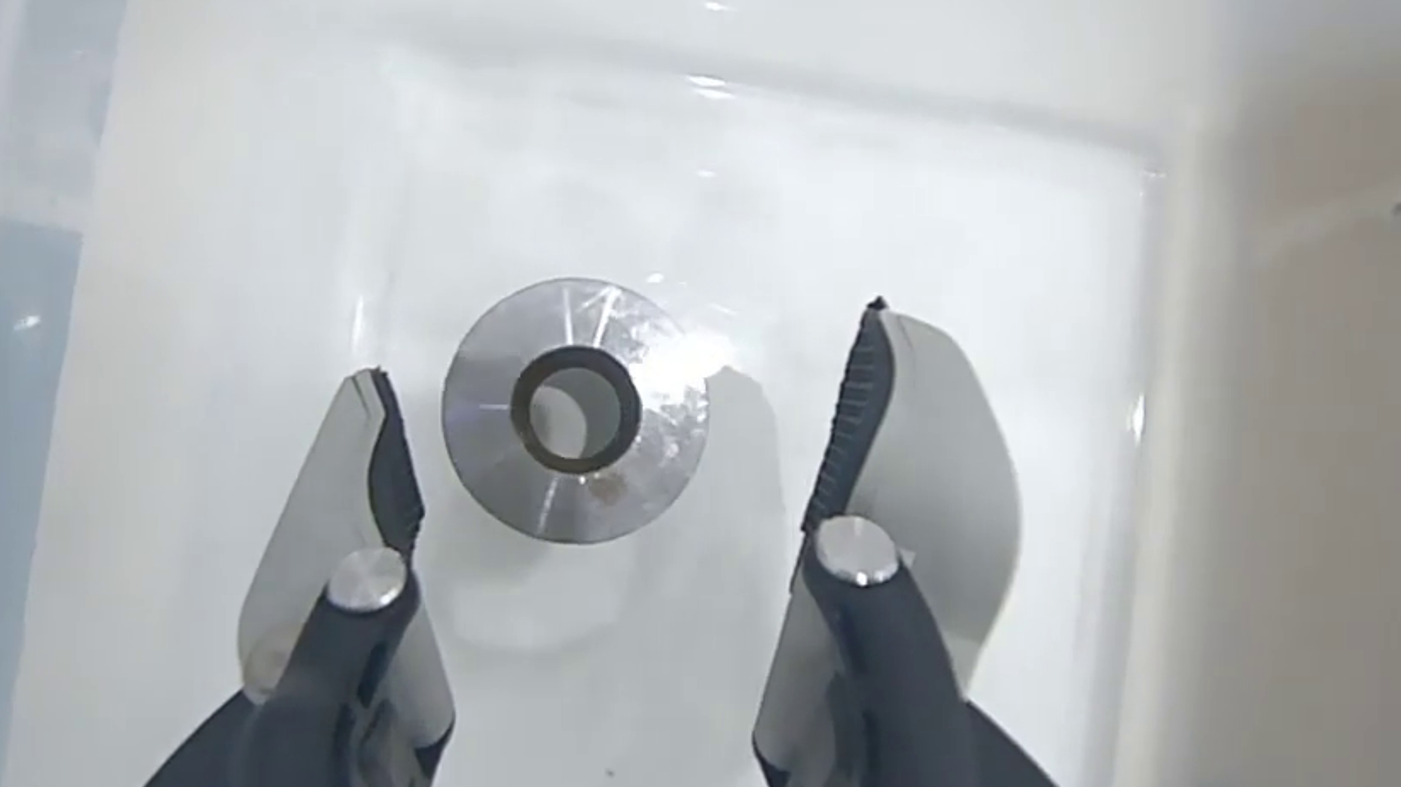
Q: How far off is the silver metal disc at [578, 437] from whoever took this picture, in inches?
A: From the viewpoint of this photo, the silver metal disc at [578, 437] is 4.6 in away.
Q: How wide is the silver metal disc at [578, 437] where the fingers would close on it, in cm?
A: Measured across, the silver metal disc at [578, 437] comes to 3.8 cm.
